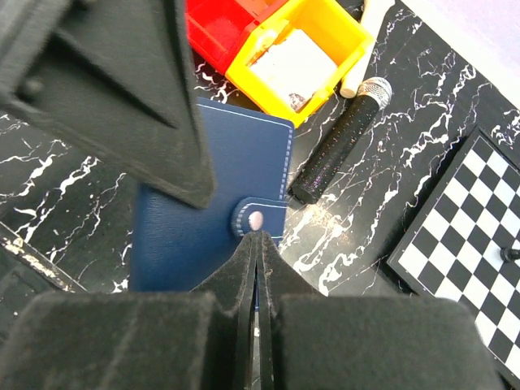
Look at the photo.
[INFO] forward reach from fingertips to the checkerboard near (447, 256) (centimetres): 15.5
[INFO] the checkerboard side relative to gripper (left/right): right
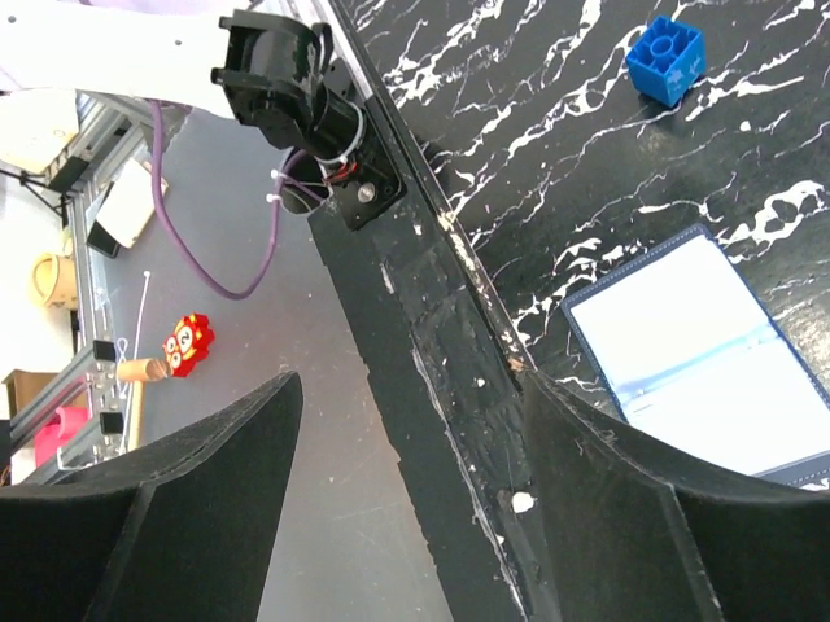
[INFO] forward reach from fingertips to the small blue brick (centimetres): 25.0
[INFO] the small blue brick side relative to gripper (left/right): right
